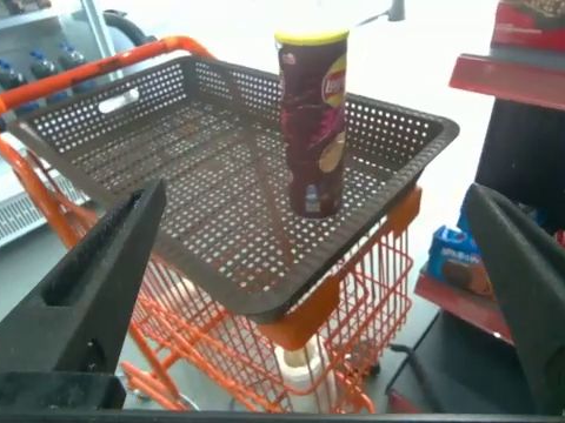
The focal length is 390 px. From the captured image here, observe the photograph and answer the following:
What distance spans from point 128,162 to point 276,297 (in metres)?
0.45

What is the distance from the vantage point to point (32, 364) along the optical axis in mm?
66

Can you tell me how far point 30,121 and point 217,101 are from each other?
1.029 feet

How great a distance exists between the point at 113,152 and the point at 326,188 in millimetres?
414

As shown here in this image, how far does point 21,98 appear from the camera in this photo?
0.63 meters

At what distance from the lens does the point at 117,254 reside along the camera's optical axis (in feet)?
0.30

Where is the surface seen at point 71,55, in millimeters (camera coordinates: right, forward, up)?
(-903, 1652, 668)

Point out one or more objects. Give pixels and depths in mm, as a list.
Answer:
- chip can (313, 119): 381 mm

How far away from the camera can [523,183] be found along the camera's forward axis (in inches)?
28.49

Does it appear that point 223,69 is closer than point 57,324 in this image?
No

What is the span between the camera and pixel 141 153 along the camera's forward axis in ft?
2.13

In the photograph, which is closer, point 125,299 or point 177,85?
point 125,299

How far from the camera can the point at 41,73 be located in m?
1.62

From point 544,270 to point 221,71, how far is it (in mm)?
703

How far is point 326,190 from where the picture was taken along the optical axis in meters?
0.44

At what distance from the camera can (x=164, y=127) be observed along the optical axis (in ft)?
2.28

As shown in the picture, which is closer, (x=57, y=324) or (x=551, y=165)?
(x=57, y=324)

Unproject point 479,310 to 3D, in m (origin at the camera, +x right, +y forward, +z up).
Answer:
(0.373, 0.721, -0.188)
